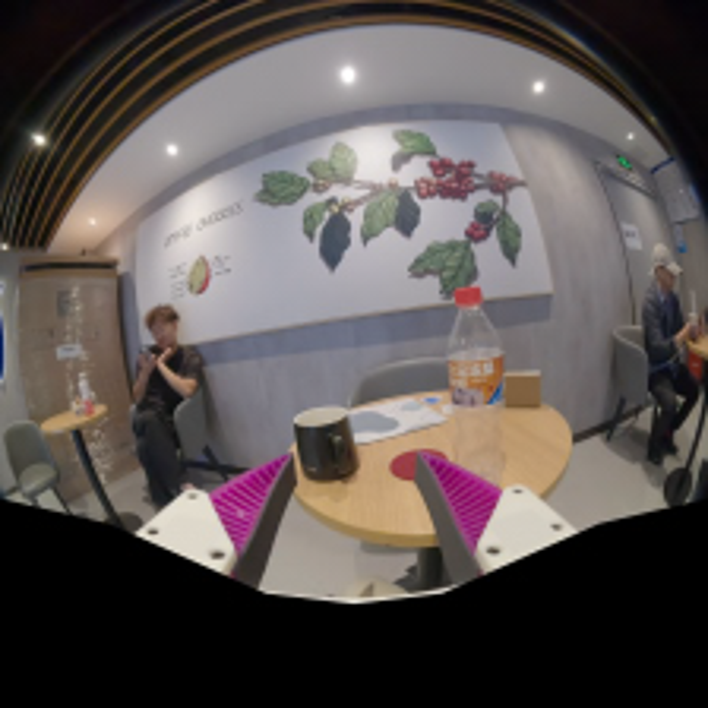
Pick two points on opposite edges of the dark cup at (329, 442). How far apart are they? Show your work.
Real span ≈ 8.5 cm
Edges: (300, 448), (353, 439)
Span in the image = sqrt((353 - 300)^2 + (448 - 439)^2) = 54 px
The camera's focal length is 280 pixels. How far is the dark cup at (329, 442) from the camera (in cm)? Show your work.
Depth = focal length * real span / span in the image = 280 * 8.5 / 54 = 44.1 cm
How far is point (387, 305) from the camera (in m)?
1.507
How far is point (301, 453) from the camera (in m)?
0.424
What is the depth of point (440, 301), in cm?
146.0
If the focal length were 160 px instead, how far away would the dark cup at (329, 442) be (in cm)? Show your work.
Depth = focal length * real span / span in the image = 160 * 8.5 / 54 = 25.2 cm
